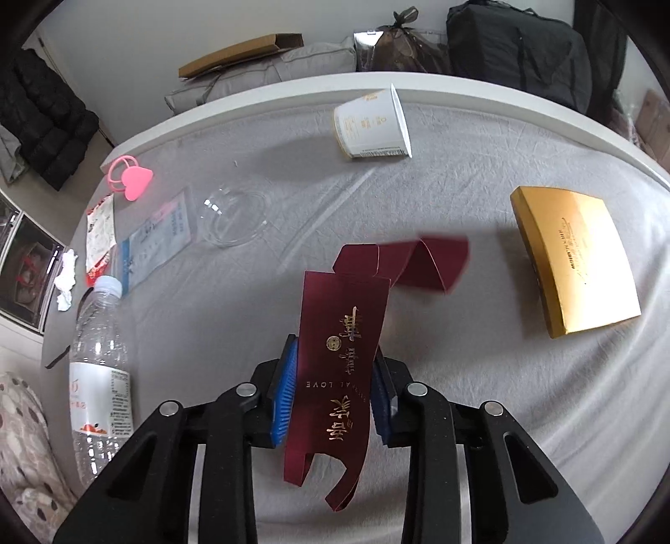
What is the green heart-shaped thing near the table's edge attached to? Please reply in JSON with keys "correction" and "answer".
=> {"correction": "The heart is pink, not green.", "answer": "It is attached to a pink loop."}
Is the surface at 524,146 nearer to the camera than the surface at 316,330, or the other way round? Answer in JSON.
=> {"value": "surface at 316,330"}
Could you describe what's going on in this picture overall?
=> A black two-jawed gripper with blue pads is holding a dark red, ribbon-like strip with gold lettering above a table covered in grey cloth. Around it lie a gold box, a white paper cup on its side, a clear plastic bottle, a pink heart-shaped item and some packets. Bags and other belongings are piled behind the table.
Quick one: how much further out is the tipped paper cup at 371,126 than the surface at 347,369 in mm? A rough figure will do. Answer in JSON.
=> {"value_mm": 71}
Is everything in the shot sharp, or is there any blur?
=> Most of the scene is fairly sharp, but the far end of the dark red strip is blurred.
The surface at 351,74 or the point at 341,347: which one is farther away from the camera? Answer in JSON.
=> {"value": "surface at 351,74"}
